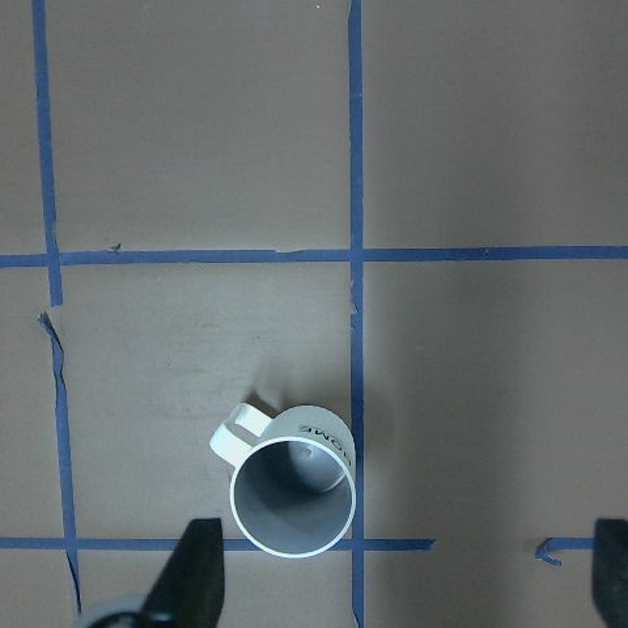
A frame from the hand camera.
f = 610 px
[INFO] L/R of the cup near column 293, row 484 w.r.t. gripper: left
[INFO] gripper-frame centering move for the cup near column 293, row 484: left: 6.4cm; down: 11.5cm
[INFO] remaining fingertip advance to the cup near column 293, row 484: 32.3cm
